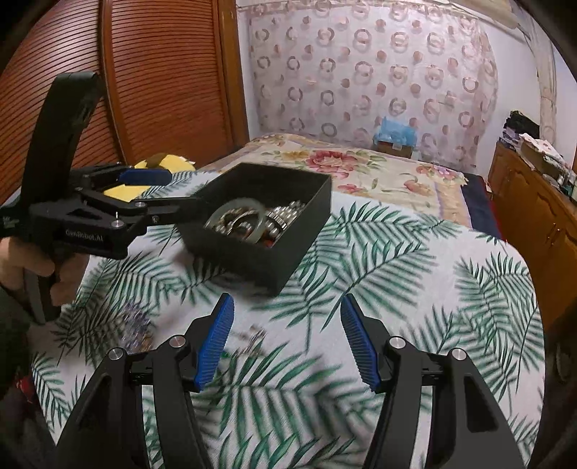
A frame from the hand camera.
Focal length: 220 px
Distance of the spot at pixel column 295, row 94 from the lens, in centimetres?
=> ~177.1 cm
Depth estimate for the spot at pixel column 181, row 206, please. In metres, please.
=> ~0.139 m
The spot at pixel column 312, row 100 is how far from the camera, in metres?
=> ~1.753 m
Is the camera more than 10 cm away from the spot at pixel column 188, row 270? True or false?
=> true
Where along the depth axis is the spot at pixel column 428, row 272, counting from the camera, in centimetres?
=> ~19.2 cm
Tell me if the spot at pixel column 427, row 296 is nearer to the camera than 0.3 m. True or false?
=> true
